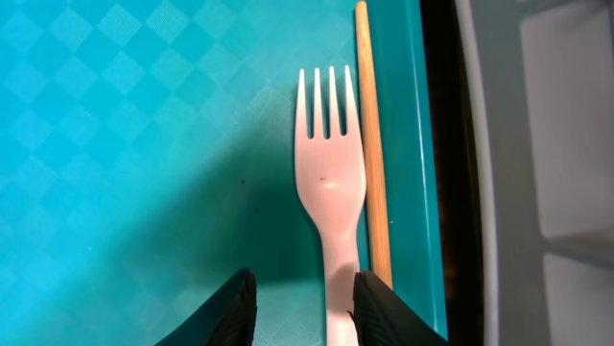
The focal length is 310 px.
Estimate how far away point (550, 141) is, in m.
0.07
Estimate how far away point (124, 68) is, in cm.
11.7
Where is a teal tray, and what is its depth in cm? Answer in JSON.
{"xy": [116, 115], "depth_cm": 11.7}
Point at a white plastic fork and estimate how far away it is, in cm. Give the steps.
Location: (331, 183)
Edges: (305, 207), (362, 205)
Apparent size = √((362 - 305)² + (207 - 205)²) = 57 px
Real size ≈ 2.1 cm
Distance from the camera = focal length × real size / apparent size = 310 × 2.1 / 57 = 11.4 cm
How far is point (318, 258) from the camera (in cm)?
11.8
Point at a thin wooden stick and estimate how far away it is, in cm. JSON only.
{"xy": [373, 144], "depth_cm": 11.6}
